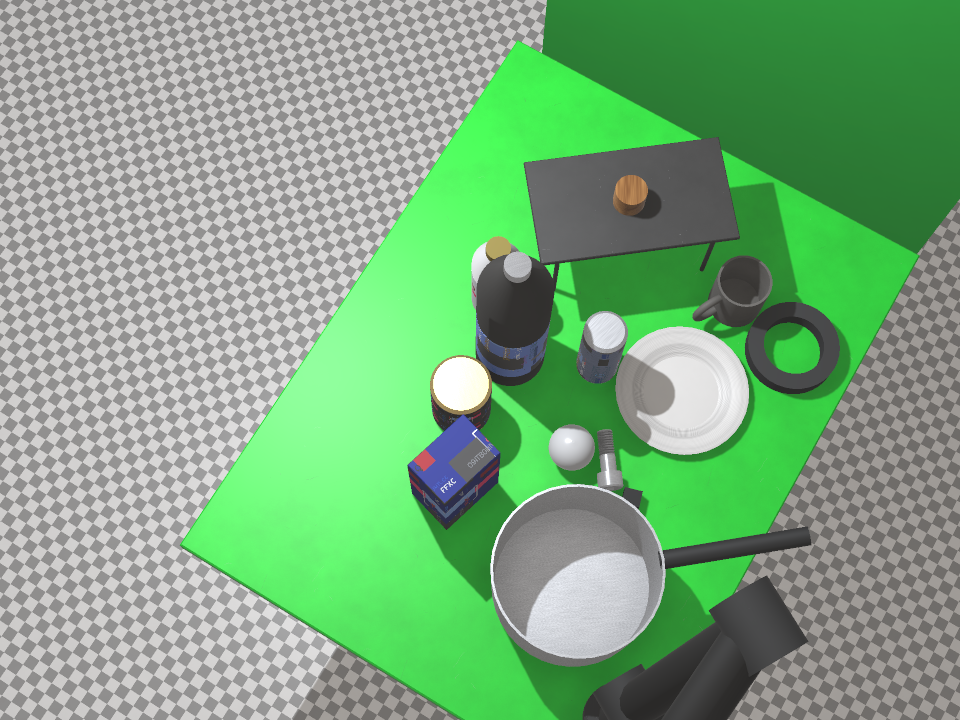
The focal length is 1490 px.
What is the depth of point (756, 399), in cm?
188.2
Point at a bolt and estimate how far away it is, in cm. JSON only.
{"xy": [608, 463], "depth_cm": 183.0}
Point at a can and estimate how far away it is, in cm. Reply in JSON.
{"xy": [461, 391], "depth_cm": 176.8}
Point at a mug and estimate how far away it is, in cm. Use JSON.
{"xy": [737, 292], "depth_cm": 192.1}
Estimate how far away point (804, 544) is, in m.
1.687
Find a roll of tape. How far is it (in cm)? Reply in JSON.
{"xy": [801, 318], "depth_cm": 189.1}
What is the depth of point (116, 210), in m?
2.728
